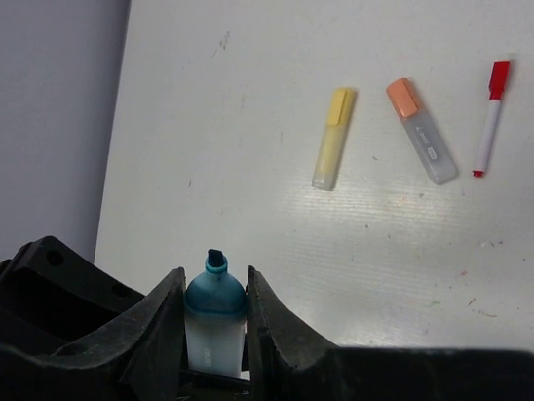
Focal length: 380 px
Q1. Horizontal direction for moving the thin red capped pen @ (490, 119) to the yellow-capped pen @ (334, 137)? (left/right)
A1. left

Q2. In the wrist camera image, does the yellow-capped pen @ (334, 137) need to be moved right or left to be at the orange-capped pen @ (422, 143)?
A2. right

